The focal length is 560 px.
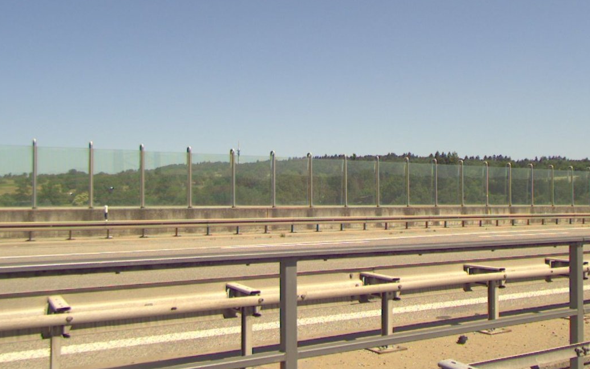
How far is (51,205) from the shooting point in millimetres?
21300

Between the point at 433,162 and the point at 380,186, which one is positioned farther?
the point at 433,162

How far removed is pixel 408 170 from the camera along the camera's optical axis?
98.3ft

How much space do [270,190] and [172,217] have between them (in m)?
5.48

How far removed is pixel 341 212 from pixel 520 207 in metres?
14.1

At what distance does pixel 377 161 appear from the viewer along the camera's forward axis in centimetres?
2897

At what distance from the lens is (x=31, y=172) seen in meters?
21.1

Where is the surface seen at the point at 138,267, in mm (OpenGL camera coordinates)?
(-3216, -1638, -11641)

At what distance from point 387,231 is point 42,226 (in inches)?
534

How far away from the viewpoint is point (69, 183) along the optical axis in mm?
21676

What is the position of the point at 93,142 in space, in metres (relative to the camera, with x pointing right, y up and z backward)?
(-7.92, 1.60, -22.24)

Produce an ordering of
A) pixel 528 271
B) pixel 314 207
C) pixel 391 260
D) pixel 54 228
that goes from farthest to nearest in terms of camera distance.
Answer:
pixel 314 207 → pixel 54 228 → pixel 391 260 → pixel 528 271

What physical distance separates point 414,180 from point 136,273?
71.5ft

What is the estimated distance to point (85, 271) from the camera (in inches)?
429

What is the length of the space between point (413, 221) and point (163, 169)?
32574mm

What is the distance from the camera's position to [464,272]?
5801mm

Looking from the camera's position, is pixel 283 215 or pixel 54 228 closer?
pixel 54 228

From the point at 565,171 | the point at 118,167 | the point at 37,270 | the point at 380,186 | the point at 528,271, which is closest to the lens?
the point at 528,271

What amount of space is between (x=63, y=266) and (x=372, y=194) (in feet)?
63.8

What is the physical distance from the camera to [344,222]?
27879mm

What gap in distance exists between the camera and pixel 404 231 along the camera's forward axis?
2468cm

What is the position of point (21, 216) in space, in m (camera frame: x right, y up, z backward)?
(-10.03, -1.13, -20.85)

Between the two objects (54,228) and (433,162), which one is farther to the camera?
(433,162)
